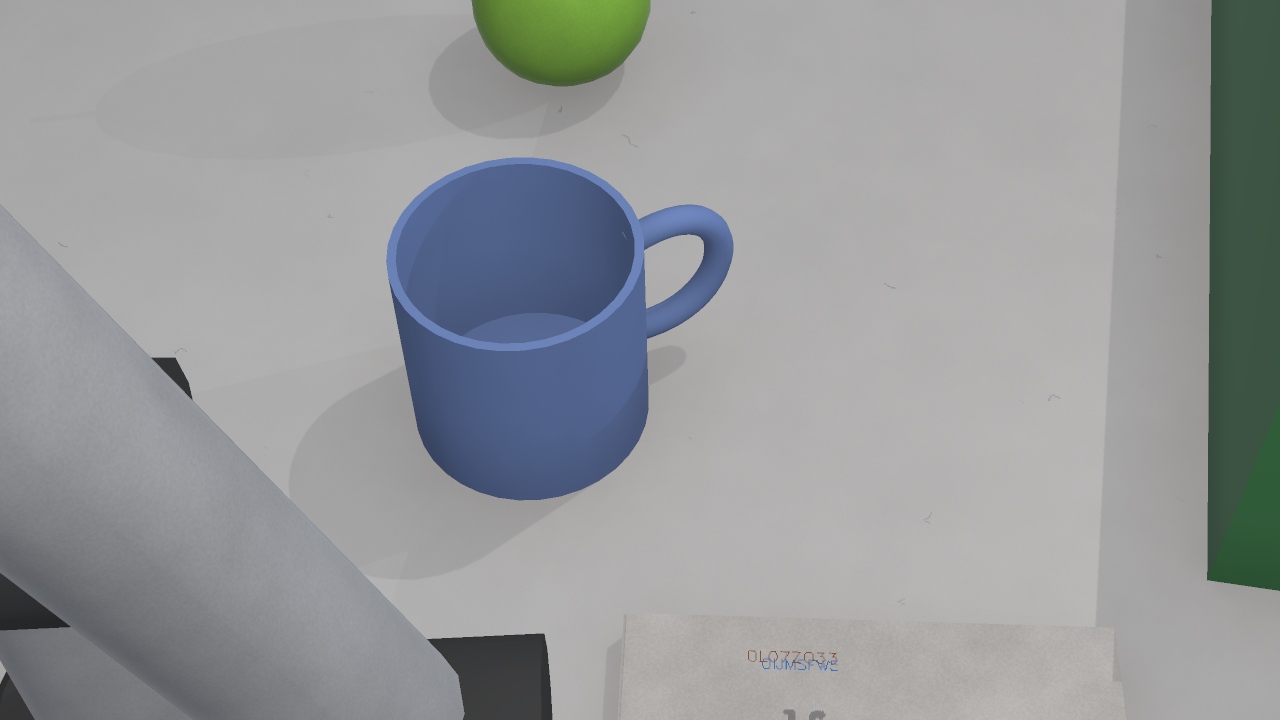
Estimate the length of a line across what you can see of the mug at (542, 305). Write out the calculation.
True size ~ 11.3 cm
Edges: (483, 493), (585, 170)
Size in pixels = sqrt((585 - 483)**2 + (493 - 170)**2) = 339 px
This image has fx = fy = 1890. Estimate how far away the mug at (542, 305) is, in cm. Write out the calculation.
Depth = focal length * true size / size in pixels = 1890 * 11.3 / 339 = 63.0 cm
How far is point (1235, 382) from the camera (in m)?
0.605
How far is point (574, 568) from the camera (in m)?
0.616
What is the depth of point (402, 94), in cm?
75.5
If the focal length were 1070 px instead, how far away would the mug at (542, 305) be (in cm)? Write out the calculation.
Depth = focal length * true size / size in pixels = 1070 * 11.3 / 339 = 35.7 cm
